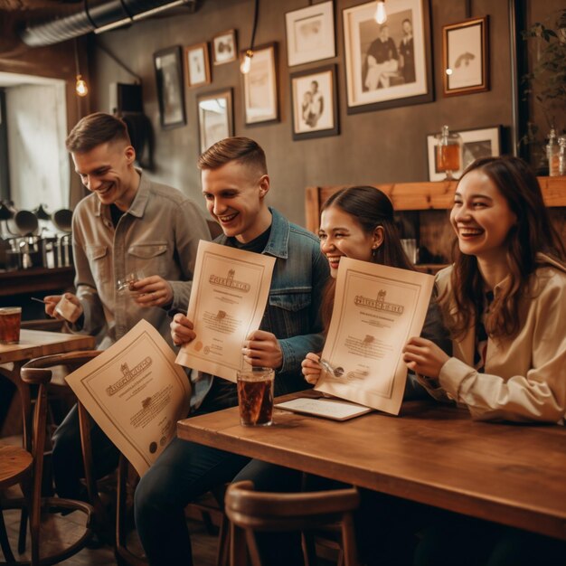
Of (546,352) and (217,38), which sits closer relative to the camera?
(546,352)

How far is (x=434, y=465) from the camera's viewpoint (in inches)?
54.2

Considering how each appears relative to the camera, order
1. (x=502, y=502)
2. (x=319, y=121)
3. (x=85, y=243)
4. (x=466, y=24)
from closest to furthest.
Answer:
(x=502, y=502) < (x=85, y=243) < (x=466, y=24) < (x=319, y=121)

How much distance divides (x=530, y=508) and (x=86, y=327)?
2.23m

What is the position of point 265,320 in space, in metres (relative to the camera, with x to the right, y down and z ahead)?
(-0.05, 0.11, 2.26)

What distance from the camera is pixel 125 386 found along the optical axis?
2.09 m

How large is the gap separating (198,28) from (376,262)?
158 inches

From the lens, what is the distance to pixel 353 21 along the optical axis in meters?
4.56

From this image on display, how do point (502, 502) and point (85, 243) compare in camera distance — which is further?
point (85, 243)

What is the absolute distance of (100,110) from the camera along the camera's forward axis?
645 centimetres

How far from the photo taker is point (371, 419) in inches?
67.2

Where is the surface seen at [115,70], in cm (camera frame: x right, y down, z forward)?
(-140, -177, 629)

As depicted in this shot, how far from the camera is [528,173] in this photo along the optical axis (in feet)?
6.01

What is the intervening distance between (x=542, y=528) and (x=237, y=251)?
1.12m

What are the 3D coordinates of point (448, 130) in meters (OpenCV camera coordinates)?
(0.92, -0.85, 4.17)

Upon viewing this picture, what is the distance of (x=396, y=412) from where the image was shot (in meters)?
1.73

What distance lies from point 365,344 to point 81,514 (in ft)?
6.61

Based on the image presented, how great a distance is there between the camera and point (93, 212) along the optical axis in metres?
3.04

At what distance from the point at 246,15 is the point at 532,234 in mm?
3948

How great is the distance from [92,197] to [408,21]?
2.22 m

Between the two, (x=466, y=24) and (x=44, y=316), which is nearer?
(x=466, y=24)

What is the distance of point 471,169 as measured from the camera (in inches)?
74.0

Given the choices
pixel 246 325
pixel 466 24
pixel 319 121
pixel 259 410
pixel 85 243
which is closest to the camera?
pixel 259 410
